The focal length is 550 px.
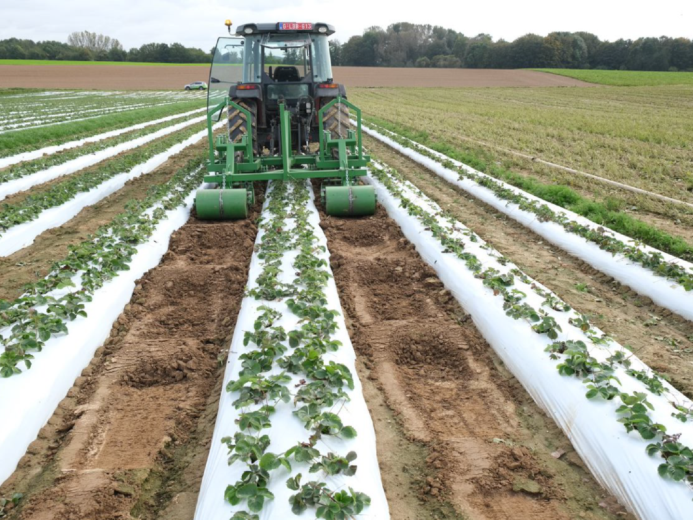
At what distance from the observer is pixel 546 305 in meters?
4.32

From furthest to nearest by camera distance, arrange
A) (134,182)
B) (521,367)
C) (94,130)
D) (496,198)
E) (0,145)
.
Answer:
1. (94,130)
2. (0,145)
3. (134,182)
4. (496,198)
5. (521,367)

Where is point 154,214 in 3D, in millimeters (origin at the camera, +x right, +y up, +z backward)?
(-2408, 575, -6848)

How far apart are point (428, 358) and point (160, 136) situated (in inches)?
595

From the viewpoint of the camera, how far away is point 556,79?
178 feet

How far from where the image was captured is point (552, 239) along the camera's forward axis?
21.3ft

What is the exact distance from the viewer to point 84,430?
3215mm

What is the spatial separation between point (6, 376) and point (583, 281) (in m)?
4.93

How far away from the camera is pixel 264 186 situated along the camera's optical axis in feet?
31.9

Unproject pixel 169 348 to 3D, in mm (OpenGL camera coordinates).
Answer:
(-1354, -678, -4176)

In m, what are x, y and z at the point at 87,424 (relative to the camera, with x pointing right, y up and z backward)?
(-1.55, -0.99, -3.27)

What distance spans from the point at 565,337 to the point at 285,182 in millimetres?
6387

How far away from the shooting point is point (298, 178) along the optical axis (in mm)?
7719

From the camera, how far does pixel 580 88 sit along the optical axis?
42062 millimetres

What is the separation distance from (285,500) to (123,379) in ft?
6.26

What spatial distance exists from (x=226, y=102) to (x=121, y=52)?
79.5 metres

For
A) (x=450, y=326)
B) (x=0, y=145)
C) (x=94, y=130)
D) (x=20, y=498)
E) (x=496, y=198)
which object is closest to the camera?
(x=20, y=498)

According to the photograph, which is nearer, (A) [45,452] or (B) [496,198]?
(A) [45,452]

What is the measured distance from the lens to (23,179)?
31.6 feet

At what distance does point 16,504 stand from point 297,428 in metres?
1.42

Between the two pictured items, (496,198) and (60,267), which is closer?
(60,267)

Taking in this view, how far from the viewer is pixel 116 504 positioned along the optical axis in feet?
8.71

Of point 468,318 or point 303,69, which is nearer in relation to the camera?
point 468,318
